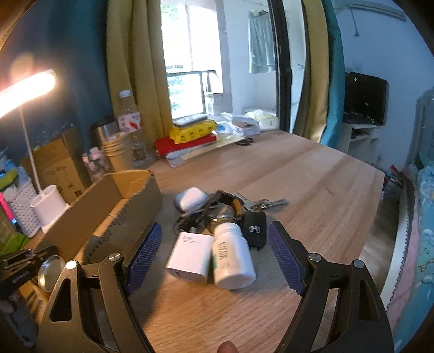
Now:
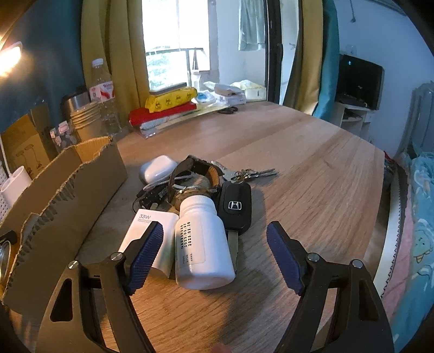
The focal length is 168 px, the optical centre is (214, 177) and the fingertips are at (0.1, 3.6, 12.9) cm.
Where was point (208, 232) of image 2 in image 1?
[237, 248]
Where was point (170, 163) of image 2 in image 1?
[201, 195]
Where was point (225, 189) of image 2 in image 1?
[247, 216]
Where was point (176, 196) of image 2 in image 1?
[211, 222]
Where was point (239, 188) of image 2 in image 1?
[256, 215]
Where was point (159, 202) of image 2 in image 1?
[196, 227]
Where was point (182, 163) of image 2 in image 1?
[213, 197]
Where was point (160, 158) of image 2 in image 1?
[192, 190]
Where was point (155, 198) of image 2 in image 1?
[193, 224]
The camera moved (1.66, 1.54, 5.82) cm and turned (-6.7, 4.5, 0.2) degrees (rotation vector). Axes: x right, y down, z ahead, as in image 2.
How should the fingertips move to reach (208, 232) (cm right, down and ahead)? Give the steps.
In image 1: (237, 248)
Lens distortion: too large to triangulate
Depth by eye ≈ 11.7 cm
Right of the camera ≈ -0.4 cm
Down from the camera ≈ 4.0 cm
Offset = (right, down, depth) - fingertips = (-0.4, 4.0, 11.7) - (0.1, 3.6, 12.9) = (-0.5, 0.4, -1.2) cm
Between the fingers? yes
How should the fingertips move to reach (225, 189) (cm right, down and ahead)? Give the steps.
In image 1: (247, 216)
Lens distortion: small
With the camera's turn undone = (247, 216) rotated by (6.7, -4.5, -0.2) degrees = (233, 195)
Shift in x = 233 - 225 = 8 px, too small to triangulate
Depth by eye ≈ 18.3 cm
Right of the camera = (x - centre x) · depth / focal length = (225 - 214) · 18.3 / 168 = 1.2 cm
Down from the camera = (y - centre y) · depth / focal length = (189 - 177) · 18.3 / 168 = 1.3 cm
Offset = (right, down, depth) - fingertips = (1.2, 1.3, 18.3) - (0.1, 3.6, 12.9) = (1.1, -2.3, 5.4) cm
Between the fingers? no
